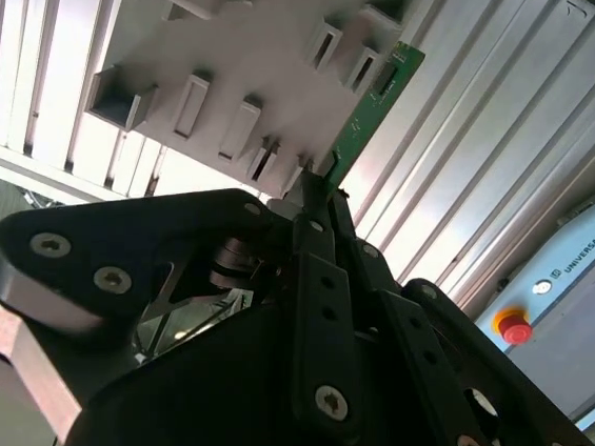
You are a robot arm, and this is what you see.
Is the point at x=161, y=363 nearer the camera than the point at x=146, y=216 is? (Y/N)
=> Y
How far away from the viewer does the point at x=28, y=98 sit? (Unit: centimetres) Use a full sentence.
=> The distance between the camera and the point at x=28, y=98 comes out to 36.7 centimetres.
What's the range from the camera to the point at x=64, y=421? (Unit: centimetres) Use a full sentence.
=> The point at x=64, y=421 appears at a camera distance of 6.6 centimetres.
the depth at the point at x=492, y=332? (Unit: centimetres) Use a full sentence.
=> The camera is separated from the point at x=492, y=332 by 43.7 centimetres.
Depth comparison between the point at x=210, y=422 and the point at x=104, y=17: which is farther? Use a full sentence.
=> Between the point at x=210, y=422 and the point at x=104, y=17, the one lying at greater depth is the point at x=104, y=17.
Q: distance between the point at x=64, y=421 and the point at x=146, y=216? (Unit: centimetres) Use a full sentence.
=> Going straight from the point at x=64, y=421 to the point at x=146, y=216 covers 4.3 centimetres.
